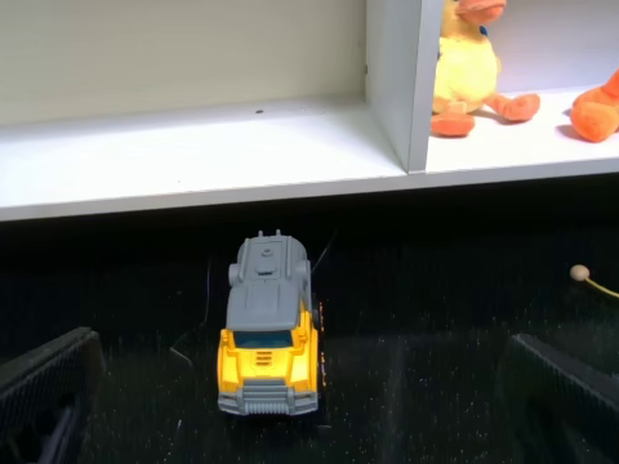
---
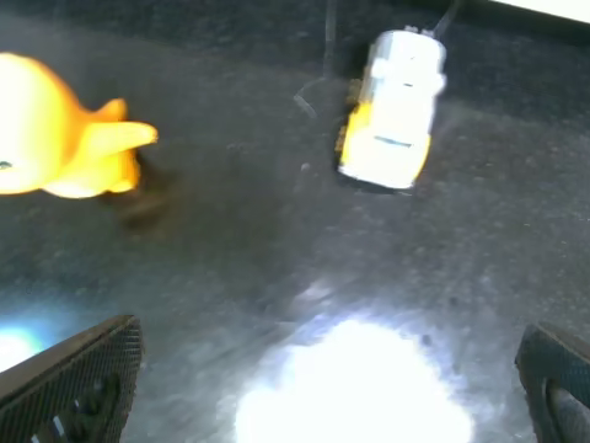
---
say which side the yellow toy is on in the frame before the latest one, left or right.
right
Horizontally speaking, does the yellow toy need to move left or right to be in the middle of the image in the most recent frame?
right
